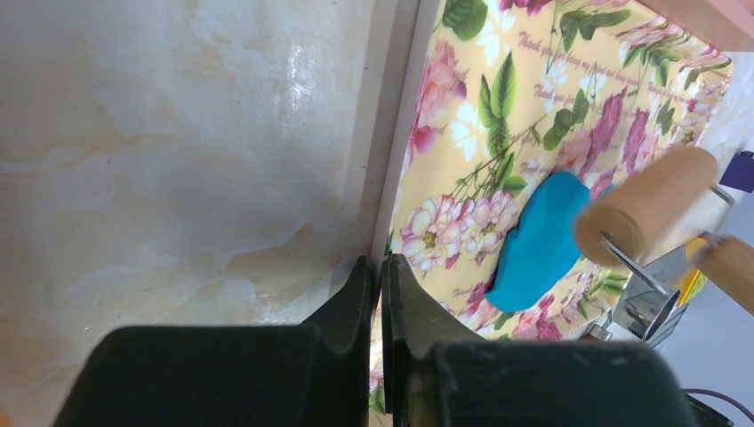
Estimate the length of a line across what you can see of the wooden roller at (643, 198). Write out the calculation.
True span ≈ 3.0 cm
Edges: (628, 178), (667, 230)
Span in the image = √((667 − 628)² + (230 − 178)²) = 65 px
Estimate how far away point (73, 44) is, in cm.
7.5
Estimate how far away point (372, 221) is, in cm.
14.3
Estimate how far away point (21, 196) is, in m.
0.079
